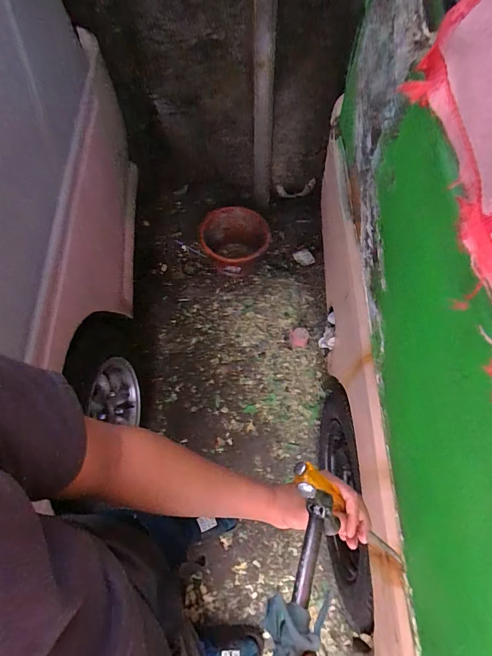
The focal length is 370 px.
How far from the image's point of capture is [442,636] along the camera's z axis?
0.411 meters

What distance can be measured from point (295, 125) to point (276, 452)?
1.216 metres

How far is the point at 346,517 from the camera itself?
445mm

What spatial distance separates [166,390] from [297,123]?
1123 mm

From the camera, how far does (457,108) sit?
35.1 centimetres

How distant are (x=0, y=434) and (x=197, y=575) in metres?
1.107

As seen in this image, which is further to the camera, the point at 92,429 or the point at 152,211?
the point at 152,211

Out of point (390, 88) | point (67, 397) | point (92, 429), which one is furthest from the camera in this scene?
point (390, 88)

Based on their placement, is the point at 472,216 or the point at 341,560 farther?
the point at 341,560

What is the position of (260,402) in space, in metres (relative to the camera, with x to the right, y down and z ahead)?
(0.054, 0.271, 1.353)

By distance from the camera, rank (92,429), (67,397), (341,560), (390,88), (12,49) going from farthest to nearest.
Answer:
1. (341,560)
2. (12,49)
3. (390,88)
4. (92,429)
5. (67,397)

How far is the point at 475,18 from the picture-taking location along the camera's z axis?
33.1cm

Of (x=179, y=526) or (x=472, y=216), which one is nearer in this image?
(x=472, y=216)

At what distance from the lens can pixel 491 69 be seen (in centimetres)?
30.9

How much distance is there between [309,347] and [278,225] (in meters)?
0.536

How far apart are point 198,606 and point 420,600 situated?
88.1 centimetres

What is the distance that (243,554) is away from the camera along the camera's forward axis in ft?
3.786

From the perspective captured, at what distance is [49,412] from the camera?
1.031 feet

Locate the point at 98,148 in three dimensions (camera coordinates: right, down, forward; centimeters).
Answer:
(-45.5, -55.2, 116.1)

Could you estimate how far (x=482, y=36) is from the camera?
0.323m

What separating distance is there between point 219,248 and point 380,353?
1202 mm

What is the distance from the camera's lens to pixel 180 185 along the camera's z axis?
1624mm

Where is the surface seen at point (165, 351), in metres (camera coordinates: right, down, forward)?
(-0.316, 0.095, 1.467)
